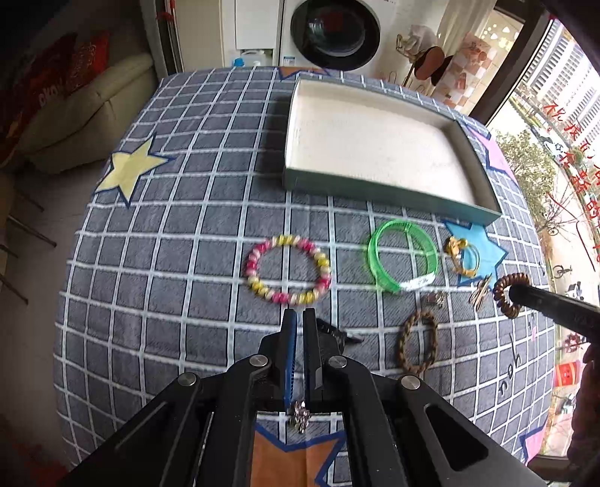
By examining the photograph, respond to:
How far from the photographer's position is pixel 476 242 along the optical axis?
0.782 ft

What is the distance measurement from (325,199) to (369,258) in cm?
7.5

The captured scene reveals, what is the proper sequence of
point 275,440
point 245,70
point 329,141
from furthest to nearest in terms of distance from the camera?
point 245,70, point 329,141, point 275,440

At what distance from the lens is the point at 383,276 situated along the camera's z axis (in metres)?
0.196

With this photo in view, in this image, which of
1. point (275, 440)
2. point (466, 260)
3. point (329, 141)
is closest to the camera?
point (275, 440)

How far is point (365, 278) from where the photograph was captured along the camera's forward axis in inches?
8.09

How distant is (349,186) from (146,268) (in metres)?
0.213

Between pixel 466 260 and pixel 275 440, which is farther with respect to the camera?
pixel 466 260

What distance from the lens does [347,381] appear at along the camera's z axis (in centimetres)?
6.2

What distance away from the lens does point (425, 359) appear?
0.181 meters

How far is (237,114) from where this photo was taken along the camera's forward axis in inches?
10.81

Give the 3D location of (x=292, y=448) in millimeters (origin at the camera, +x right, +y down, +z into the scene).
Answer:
(-8, 161, 144)

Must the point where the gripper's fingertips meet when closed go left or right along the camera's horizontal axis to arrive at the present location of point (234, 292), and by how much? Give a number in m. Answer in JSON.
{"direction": "left", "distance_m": 0.058}

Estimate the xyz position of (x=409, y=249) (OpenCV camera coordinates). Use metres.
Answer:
(0.110, -0.007, 0.222)

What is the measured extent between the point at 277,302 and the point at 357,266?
0.080 m

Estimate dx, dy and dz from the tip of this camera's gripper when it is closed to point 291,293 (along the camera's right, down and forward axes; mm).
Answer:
(-9, -3, 62)

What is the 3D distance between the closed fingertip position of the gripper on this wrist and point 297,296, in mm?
58

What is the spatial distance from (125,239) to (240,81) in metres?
0.326

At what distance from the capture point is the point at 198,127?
10.19 inches

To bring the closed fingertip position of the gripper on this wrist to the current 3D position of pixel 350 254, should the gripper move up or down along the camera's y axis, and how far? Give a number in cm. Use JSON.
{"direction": "up", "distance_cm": 3.6}

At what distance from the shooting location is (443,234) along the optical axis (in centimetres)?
23.5

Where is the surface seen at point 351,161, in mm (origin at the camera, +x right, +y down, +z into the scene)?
(57, -112, 252)

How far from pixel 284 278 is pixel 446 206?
0.197m

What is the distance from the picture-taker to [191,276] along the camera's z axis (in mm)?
189

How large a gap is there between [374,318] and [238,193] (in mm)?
178

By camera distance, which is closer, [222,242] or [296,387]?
[296,387]
